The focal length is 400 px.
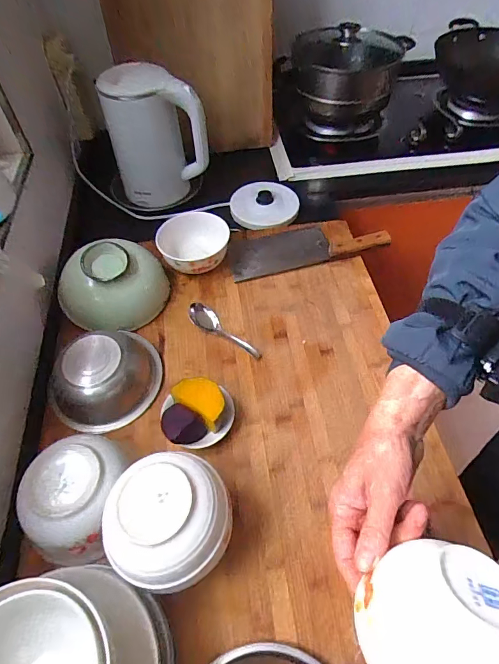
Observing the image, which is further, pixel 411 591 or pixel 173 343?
pixel 173 343

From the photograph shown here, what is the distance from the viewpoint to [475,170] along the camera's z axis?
0.938 m

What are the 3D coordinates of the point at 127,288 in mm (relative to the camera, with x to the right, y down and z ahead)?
(-187, -67, 616)

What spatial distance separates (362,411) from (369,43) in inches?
34.59

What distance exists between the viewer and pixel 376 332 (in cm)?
63.1

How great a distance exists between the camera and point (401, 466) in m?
0.323

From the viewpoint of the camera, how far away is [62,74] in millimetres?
841

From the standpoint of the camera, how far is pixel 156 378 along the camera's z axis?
58.4 centimetres

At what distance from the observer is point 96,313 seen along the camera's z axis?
0.640 metres

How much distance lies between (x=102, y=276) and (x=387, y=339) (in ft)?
1.396

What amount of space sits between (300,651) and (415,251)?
938 millimetres

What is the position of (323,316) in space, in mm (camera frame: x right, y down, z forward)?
(122, -26, 658)

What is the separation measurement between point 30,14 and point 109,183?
312mm

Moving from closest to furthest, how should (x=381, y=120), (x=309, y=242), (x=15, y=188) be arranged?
1. (x=15, y=188)
2. (x=309, y=242)
3. (x=381, y=120)

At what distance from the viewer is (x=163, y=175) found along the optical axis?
0.848 meters

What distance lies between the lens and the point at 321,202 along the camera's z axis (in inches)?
36.28

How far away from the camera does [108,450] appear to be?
460mm

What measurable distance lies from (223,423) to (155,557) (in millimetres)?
194

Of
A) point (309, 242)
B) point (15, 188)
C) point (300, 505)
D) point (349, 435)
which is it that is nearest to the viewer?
point (300, 505)

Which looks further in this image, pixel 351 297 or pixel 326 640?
pixel 351 297

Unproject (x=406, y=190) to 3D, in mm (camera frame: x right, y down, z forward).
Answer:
(366, -329, 931)

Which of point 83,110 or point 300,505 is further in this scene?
point 83,110

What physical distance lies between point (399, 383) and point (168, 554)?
25.7 cm
